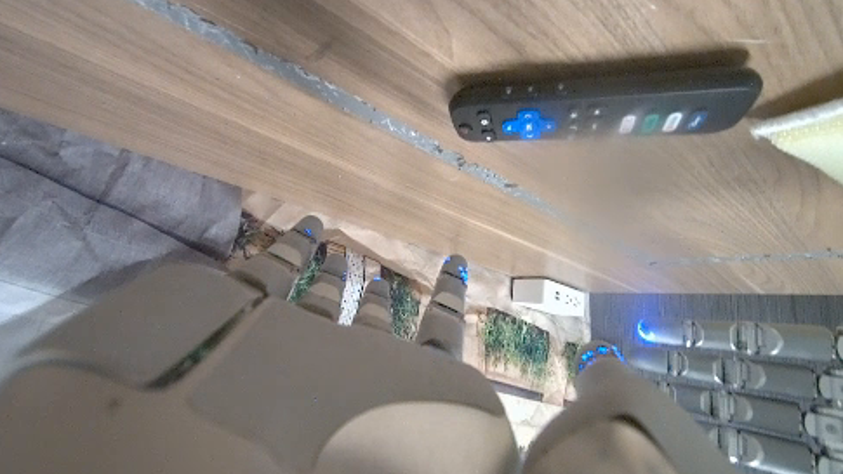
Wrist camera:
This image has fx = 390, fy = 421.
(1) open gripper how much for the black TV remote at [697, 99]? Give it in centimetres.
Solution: about 3.0cm
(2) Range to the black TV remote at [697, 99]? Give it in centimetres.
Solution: about 16.9cm
